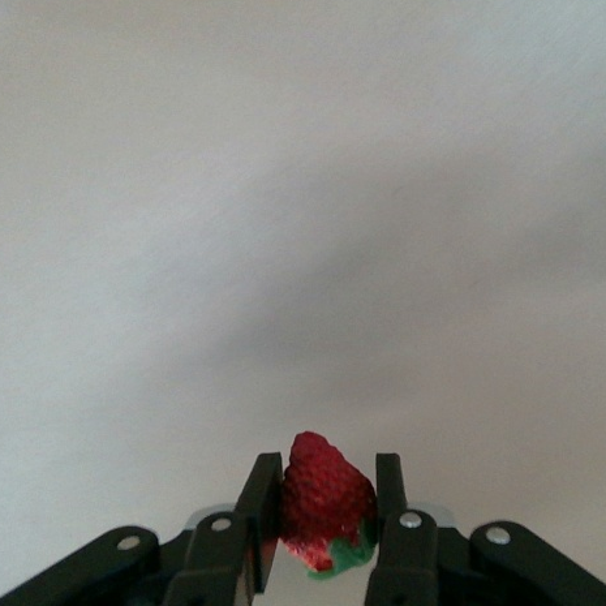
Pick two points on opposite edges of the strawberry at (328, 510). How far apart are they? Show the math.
Real size ≈ 3.7 cm
Edges: (328, 442), (328, 576)
Apparent size = 576 − 442 = 134 px
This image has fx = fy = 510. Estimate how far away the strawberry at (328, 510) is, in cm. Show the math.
Distance from the camera = focal length × real size ÷ apparent size = 510 × 3.7 ÷ 134 = 14.1 cm
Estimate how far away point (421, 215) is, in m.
0.277
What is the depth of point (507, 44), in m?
0.240
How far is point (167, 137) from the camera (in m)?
0.286
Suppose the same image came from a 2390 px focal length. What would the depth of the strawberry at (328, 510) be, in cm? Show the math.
Distance from the camera = focal length × real size ÷ apparent size = 2390 × 3.7 ÷ 134 = 66.0 cm
